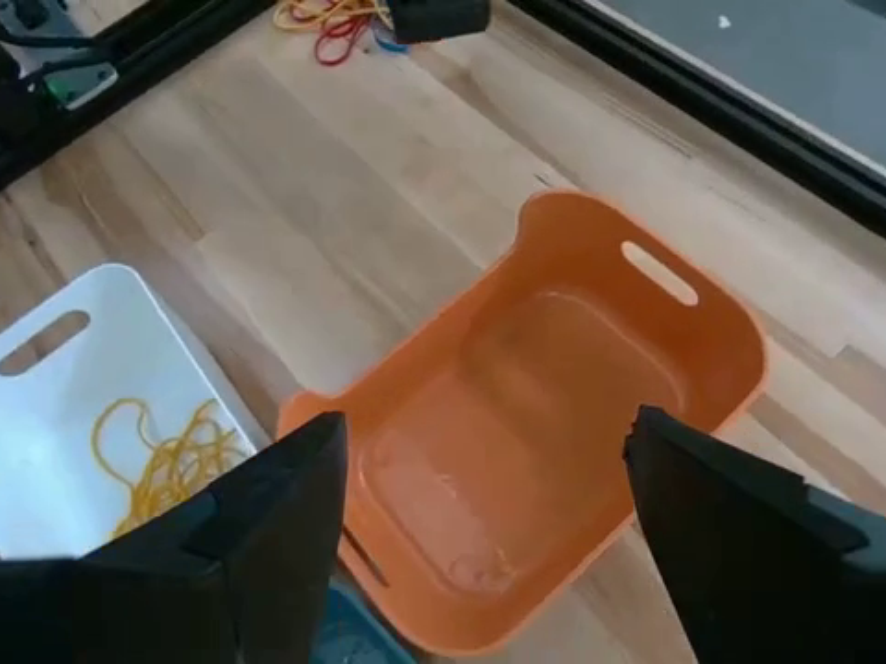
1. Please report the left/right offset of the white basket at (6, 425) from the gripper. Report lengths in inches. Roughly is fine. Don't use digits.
Left eleven inches
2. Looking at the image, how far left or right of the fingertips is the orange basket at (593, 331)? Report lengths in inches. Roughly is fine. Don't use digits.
Right three inches
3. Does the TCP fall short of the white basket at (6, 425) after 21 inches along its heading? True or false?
False
